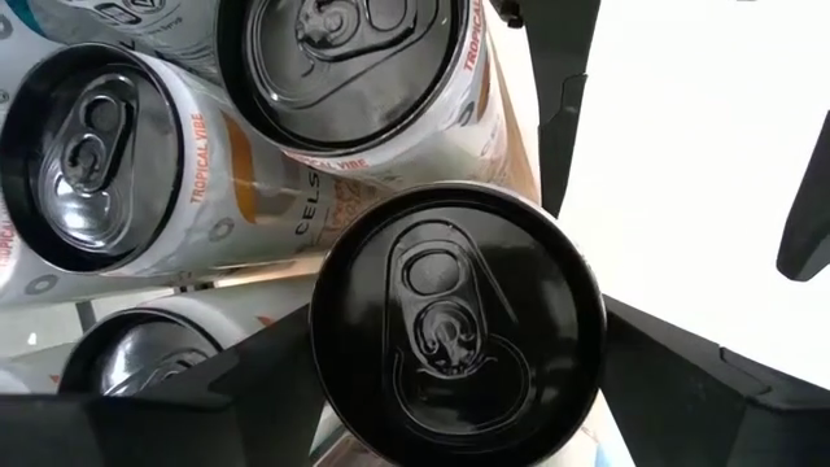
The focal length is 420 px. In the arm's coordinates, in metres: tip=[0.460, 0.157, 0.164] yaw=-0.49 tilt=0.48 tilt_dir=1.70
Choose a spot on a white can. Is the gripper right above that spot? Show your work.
White can: at (457, 323)
Spot straight below the gripper: (457, 310)
Gap right in the image ≈ 0.005 m
Gap up in the image ≈ 0.001 m
Image right, in the arm's axes = (cos(yaw), sin(yaw)) = (cos(-0.49), sin(-0.49)) = (0.882, -0.471)
Image up, in the arm's axes = (-sin(yaw), cos(yaw)) = (0.471, 0.882)
Move = gap right × image right + gap up × image up = 0.005 × (0.882, -0.471) + 0.001 × (0.471, 0.882) = (0.005, -0.001) m
Goal = tip + move = (0.460, 0.157) + (0.005, -0.001) = (0.465, 0.156) m
Distance to move = √(0.005² + (-0.001)²) = 0.005 m
Lined up (within 0.02 m)? 0.005 < 0.02, so yes
